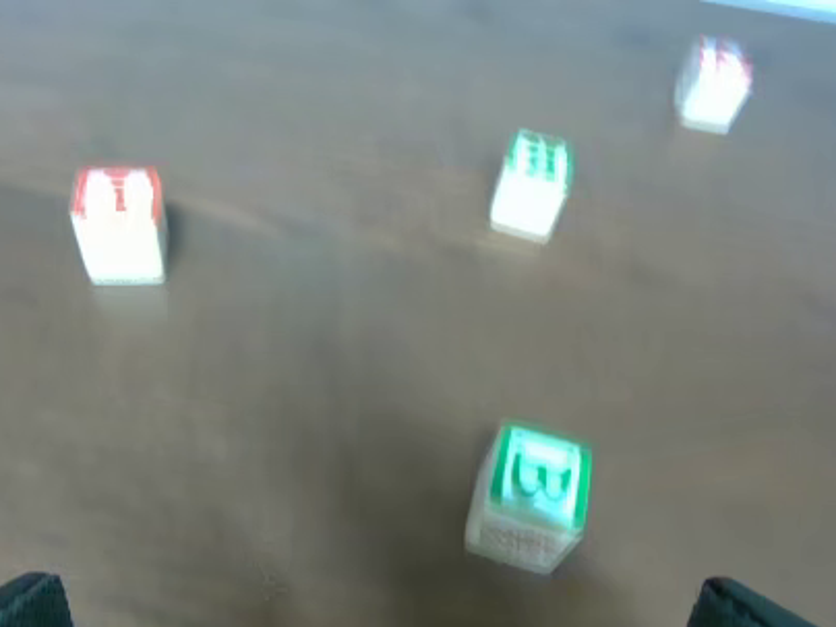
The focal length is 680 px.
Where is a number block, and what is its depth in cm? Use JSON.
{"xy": [530, 193], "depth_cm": 30.5}
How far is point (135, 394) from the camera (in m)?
0.24
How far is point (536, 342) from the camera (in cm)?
28.2
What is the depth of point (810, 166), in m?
0.39
